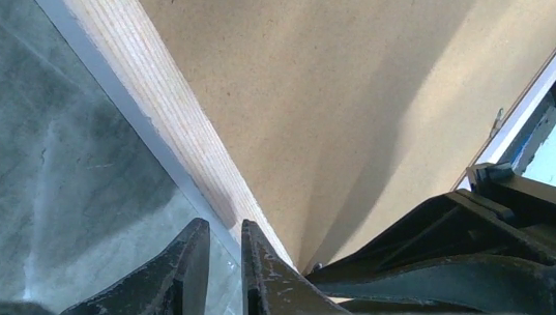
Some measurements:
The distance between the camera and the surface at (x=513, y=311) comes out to 14 cm.
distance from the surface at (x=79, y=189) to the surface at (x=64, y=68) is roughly 4 cm
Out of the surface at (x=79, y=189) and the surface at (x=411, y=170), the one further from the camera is the surface at (x=411, y=170).
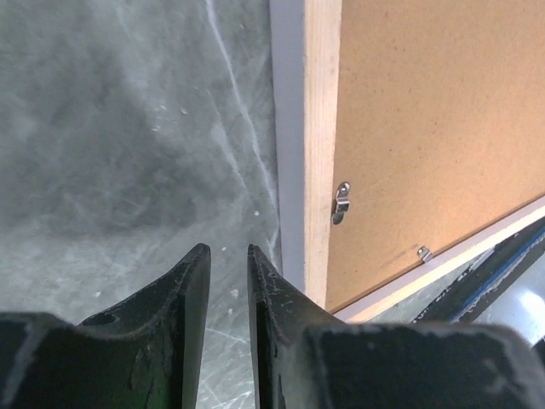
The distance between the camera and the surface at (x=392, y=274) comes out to 26 cm.
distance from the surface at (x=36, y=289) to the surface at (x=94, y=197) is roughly 4 cm
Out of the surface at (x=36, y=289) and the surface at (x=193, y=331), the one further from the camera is the surface at (x=36, y=289).
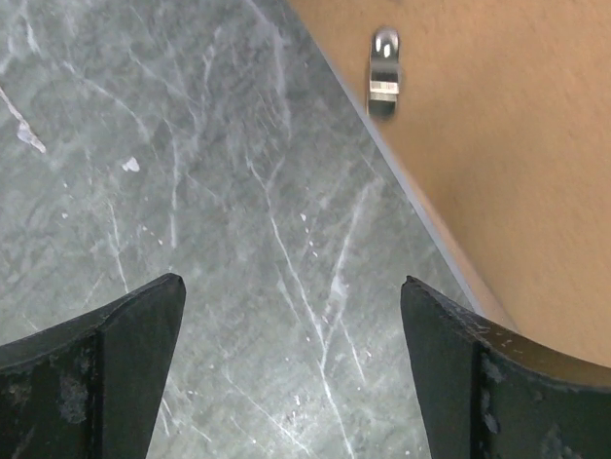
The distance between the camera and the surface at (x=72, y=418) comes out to 8 cm.
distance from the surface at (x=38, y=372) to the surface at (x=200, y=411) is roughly 29 cm
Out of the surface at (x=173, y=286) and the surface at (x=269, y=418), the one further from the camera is the surface at (x=269, y=418).
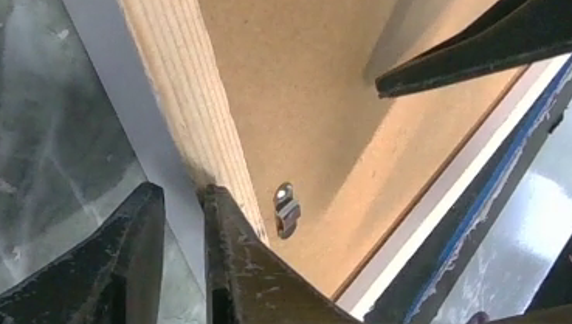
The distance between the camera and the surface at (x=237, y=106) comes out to 16 cm.
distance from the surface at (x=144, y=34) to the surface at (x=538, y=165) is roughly 44 cm
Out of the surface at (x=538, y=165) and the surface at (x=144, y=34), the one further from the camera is the surface at (x=538, y=165).
